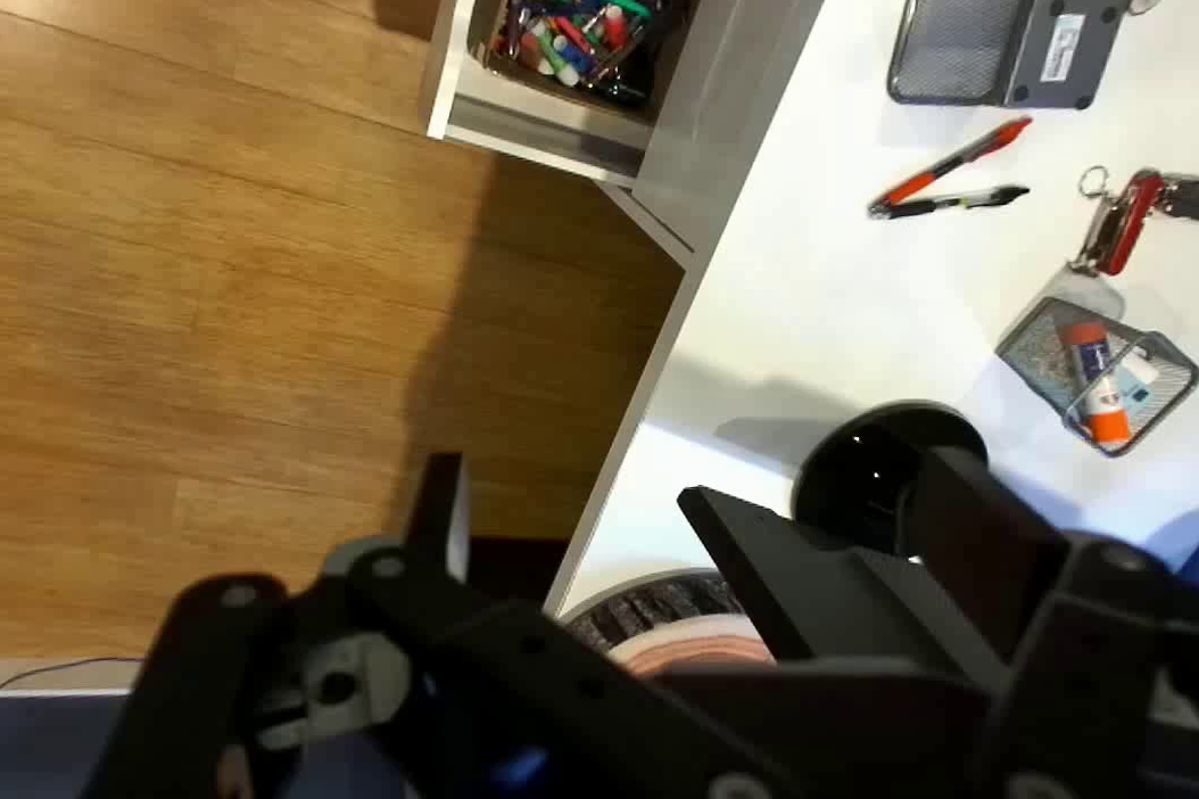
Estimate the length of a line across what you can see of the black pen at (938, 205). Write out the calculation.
Real size: about 14.0 cm
Opposite edges: (870, 215), (1030, 192)
Apparent size = sqrt((1030 - 870)^2 + (215 - 192)^2) = 162 px
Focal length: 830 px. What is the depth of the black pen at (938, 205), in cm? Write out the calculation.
Depth = focal length * real size / apparent size = 830 * 14.0 / 162 = 71.7 cm
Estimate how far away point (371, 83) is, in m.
1.27
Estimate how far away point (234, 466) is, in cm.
153.0
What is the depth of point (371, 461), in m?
1.58
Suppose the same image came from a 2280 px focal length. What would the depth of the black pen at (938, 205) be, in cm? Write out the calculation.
Depth = focal length * real size / apparent size = 2280 * 14.0 / 162 = 197.0 cm
